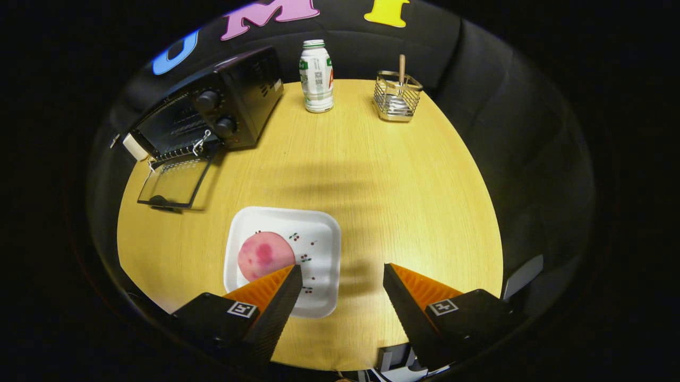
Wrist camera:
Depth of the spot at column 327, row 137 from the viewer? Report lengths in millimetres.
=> 295
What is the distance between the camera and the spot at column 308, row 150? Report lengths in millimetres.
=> 282
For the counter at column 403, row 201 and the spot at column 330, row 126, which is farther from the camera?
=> spot at column 330, row 126
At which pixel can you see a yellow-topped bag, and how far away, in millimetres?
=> not in frame
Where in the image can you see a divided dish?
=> no divided dish in view
